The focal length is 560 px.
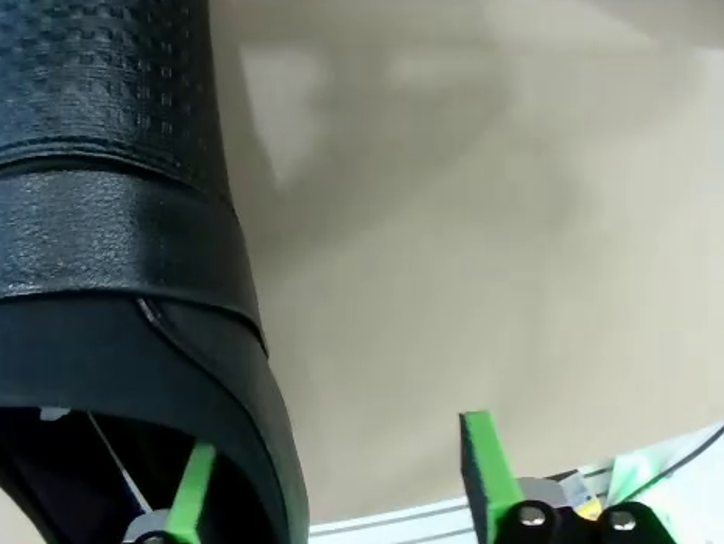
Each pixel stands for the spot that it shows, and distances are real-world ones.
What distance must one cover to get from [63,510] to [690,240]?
240mm

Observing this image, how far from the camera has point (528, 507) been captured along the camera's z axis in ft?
0.328

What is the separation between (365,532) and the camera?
1.373 ft

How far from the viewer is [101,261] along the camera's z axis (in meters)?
0.091

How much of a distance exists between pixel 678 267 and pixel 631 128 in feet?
0.211

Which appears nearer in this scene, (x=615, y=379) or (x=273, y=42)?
(x=273, y=42)

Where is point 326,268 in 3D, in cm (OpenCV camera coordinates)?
(-1.2, -0.1, 18.6)

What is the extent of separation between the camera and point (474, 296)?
19.8 centimetres

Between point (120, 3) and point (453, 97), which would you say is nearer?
point (120, 3)

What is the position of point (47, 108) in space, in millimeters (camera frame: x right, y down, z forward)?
(-60, -32, 94)

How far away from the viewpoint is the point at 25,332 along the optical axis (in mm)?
84

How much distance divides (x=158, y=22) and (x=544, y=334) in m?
0.171

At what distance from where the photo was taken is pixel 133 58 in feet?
0.341

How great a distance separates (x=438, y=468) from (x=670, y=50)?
7.46 inches

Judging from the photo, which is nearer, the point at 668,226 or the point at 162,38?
the point at 162,38

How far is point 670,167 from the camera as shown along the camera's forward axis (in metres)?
0.191

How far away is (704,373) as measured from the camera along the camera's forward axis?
0.234 m

